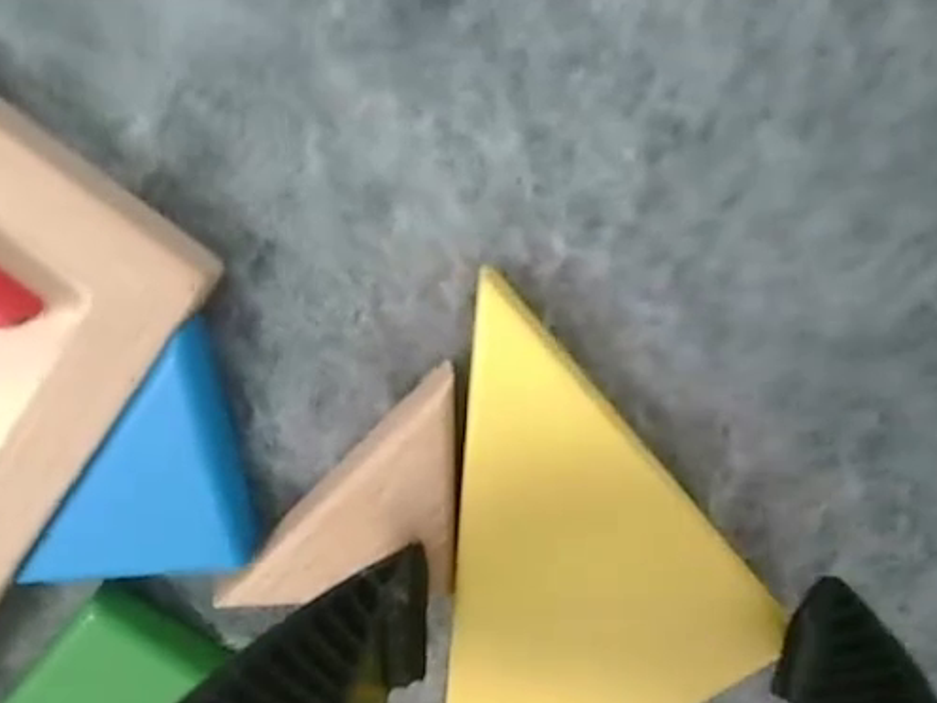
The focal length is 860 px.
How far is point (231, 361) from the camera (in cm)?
11.4
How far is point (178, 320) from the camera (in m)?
0.102
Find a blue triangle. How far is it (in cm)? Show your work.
Location: (146, 479)
Edge pixels: (103, 445), (256, 545)
Apparent size = √((256 − 103)² + (545 − 445)²) = 183 px
Real size ≈ 2.4 cm
Depth = focal length × real size / apparent size = 860 × 2.4 / 183 = 11.3 cm
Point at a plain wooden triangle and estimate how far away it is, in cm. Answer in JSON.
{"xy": [363, 516], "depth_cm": 11.3}
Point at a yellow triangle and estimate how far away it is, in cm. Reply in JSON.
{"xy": [573, 497], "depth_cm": 10.6}
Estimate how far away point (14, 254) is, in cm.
10.1
